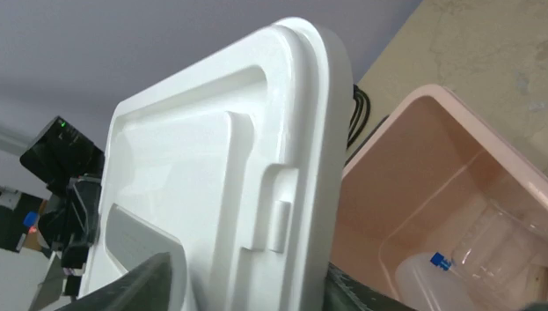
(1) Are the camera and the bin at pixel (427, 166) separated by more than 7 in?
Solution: Yes.
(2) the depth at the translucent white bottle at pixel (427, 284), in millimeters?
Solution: 389 mm.
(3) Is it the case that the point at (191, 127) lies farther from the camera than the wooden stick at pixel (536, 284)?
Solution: No.
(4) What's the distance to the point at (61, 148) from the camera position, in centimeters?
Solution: 41.6 cm.
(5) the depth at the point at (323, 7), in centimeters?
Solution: 66.8 cm.
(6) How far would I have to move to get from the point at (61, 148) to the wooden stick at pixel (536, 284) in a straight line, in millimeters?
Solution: 495 mm.
